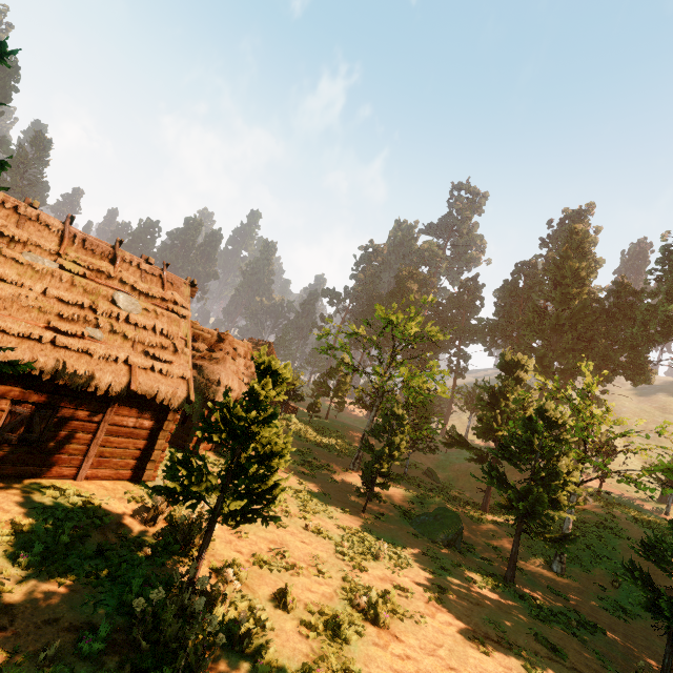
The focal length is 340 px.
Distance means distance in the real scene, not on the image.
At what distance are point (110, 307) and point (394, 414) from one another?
54.5 feet

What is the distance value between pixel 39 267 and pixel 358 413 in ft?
194

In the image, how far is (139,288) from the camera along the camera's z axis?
13.5 meters

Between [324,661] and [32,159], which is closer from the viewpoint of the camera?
[324,661]

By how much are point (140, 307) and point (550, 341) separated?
50.9 m

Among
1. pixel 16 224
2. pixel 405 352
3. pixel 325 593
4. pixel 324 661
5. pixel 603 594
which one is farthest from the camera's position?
pixel 405 352

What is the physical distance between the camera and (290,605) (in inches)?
350

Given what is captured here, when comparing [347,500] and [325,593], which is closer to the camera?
[325,593]

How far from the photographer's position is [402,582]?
1249 centimetres

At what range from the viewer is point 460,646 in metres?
9.88

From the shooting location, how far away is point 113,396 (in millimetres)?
11203

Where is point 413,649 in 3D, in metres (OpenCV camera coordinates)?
(2.09, 8.44, 9.08)

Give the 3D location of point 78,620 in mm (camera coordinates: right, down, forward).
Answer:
(-5005, 5514, 6523)

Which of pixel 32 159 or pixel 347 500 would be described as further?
pixel 32 159

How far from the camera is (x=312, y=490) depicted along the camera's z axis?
1922 cm

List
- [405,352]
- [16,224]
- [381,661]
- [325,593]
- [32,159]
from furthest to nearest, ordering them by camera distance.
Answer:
[32,159] → [405,352] → [16,224] → [325,593] → [381,661]

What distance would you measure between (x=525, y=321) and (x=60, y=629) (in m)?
53.2

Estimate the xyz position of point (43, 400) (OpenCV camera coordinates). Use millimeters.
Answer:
(-8676, 1885, 9969)

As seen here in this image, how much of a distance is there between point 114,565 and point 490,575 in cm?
1585

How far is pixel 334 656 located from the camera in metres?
7.84

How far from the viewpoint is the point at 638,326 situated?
35.9m

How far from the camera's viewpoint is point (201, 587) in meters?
7.56

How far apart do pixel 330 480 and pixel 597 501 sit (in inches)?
901
